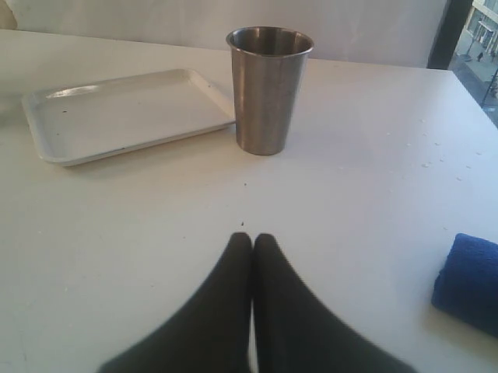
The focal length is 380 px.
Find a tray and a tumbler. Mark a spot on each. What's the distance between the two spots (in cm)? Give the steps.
Tray: at (124, 112), depth ≈ 52.4 cm
Tumbler: at (268, 89), depth ≈ 38.4 cm
Difference across the image ≈ 19.0 cm
Depth difference = 52.4 − 38.4 = 14.0 cm
Total distance = √(difference across the image² + depth difference²) = √(19.0² + 14.0²) = 23.6 cm
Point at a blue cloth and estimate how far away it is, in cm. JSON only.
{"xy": [467, 283], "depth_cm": 27.0}
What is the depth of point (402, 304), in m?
0.298
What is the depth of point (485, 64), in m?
2.531
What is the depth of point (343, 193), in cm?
40.5
